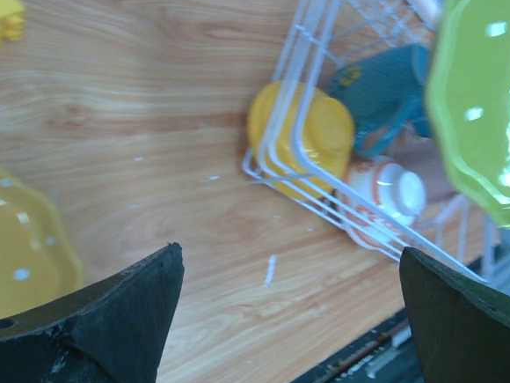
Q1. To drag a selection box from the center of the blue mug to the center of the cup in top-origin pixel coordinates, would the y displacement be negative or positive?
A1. positive

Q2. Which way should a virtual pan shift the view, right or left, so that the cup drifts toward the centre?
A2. right

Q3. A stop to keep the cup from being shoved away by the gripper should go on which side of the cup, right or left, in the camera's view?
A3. right

